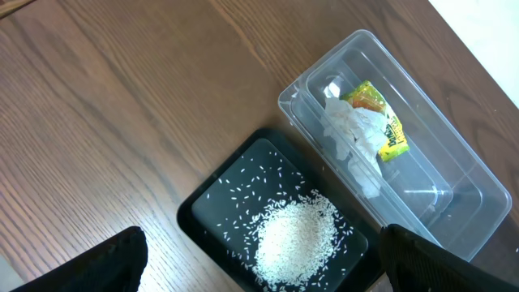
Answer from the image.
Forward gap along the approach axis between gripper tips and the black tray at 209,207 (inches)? 9.5 in
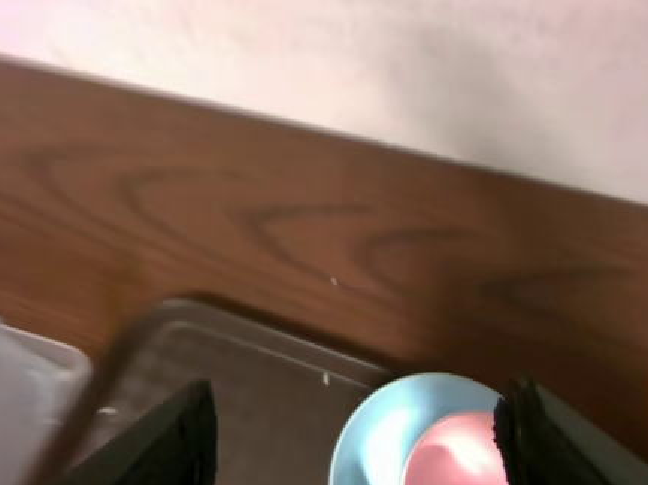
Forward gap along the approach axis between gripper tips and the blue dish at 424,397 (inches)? 5.9 in
